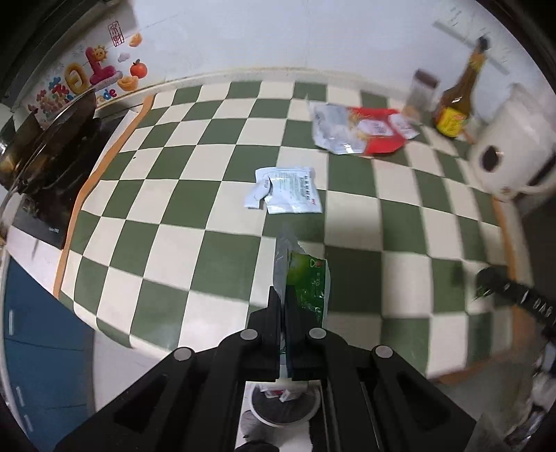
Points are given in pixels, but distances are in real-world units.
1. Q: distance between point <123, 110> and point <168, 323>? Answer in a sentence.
The segment joining point <123, 110> and point <168, 323> has a length of 64.5 cm.
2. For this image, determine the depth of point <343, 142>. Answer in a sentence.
As far as I can tell, point <343, 142> is 30.5 cm from the camera.
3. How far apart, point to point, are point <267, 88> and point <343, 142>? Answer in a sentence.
The real-world distance between point <267, 88> and point <343, 142> is approximately 23.7 cm.
